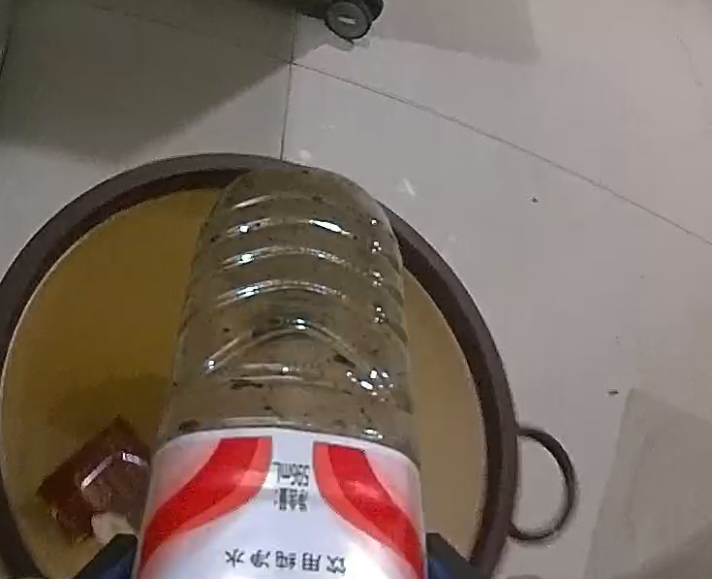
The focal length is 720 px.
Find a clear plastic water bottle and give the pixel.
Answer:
(290, 373)

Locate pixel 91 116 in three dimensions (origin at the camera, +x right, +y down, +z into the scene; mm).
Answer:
(-229, -158, 598)

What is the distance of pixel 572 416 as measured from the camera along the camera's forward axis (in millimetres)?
715

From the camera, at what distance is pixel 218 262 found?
0.559 feet

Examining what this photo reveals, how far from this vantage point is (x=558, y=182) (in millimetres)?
858

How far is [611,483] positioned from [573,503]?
6.4cm

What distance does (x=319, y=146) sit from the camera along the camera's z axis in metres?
0.701

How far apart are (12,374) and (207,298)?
5.44 inches

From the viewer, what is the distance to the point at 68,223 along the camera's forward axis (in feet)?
0.895

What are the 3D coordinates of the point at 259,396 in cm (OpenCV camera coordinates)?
(-1.8, 2.0, 13.3)

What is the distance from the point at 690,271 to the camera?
932 millimetres

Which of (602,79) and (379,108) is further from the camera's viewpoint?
(602,79)

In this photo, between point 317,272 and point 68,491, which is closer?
point 317,272

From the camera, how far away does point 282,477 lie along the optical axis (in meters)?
0.118

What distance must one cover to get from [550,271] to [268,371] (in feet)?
2.257

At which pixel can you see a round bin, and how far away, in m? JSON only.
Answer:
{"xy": [460, 305], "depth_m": 0.352}

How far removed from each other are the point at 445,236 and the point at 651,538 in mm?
393

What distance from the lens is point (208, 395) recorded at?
0.135 m

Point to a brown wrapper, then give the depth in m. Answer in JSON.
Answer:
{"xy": [96, 473], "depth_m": 0.451}

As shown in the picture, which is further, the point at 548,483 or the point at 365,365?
the point at 548,483
